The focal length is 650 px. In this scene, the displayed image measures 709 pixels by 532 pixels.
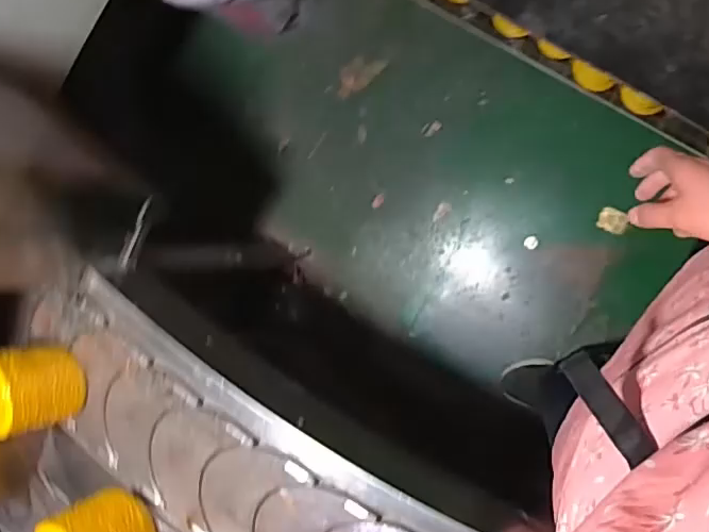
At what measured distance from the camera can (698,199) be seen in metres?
0.421

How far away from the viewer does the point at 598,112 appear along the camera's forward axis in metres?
1.198

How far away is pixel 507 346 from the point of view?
4.237ft

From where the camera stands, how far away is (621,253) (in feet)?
4.027

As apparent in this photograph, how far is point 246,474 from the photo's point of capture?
720 mm

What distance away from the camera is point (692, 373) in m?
0.403

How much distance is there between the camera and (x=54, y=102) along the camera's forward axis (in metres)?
0.946

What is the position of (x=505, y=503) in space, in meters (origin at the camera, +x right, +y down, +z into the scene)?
(0.167, 0.307, 0.790)

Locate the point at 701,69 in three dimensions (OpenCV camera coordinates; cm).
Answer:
(51.7, -29.5, 84.8)

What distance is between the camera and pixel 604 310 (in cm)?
124.0

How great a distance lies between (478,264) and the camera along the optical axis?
1.322 metres
